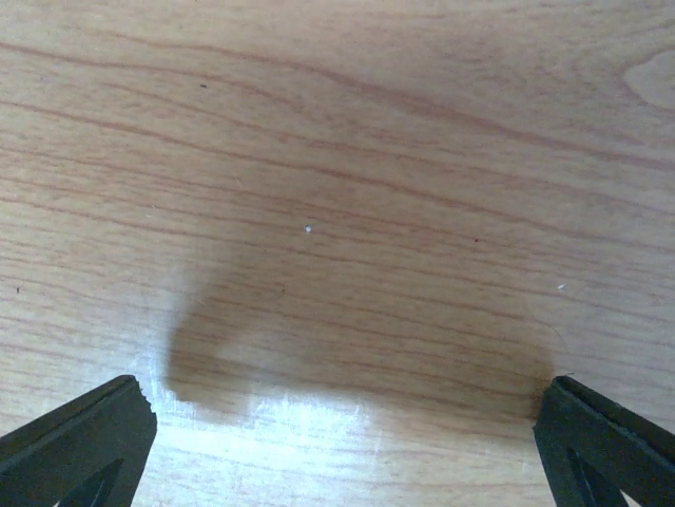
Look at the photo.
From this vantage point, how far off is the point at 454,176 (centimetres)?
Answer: around 9.1 cm
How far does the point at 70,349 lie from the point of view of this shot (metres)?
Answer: around 0.106 m
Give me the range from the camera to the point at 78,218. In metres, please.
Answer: around 0.100 m
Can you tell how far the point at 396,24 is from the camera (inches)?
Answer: around 3.4 in
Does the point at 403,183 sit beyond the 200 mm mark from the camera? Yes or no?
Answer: no
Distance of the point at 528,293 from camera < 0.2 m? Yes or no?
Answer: yes
